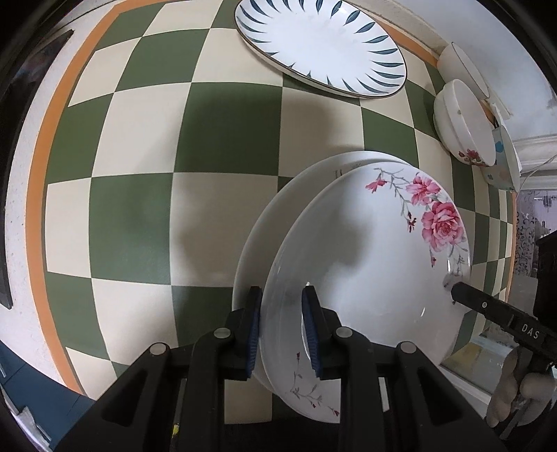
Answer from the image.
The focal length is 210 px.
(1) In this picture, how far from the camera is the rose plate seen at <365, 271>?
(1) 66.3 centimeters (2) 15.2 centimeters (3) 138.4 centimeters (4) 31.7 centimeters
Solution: (2)
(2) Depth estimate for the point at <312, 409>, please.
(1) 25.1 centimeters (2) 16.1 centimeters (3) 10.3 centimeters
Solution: (3)
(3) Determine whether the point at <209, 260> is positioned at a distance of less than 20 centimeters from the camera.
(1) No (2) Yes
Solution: (2)
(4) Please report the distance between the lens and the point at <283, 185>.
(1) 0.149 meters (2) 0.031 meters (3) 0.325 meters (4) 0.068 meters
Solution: (1)
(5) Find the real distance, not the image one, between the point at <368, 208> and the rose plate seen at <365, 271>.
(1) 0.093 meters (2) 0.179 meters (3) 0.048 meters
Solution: (3)
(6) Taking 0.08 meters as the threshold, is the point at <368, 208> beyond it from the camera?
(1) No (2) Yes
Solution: (2)
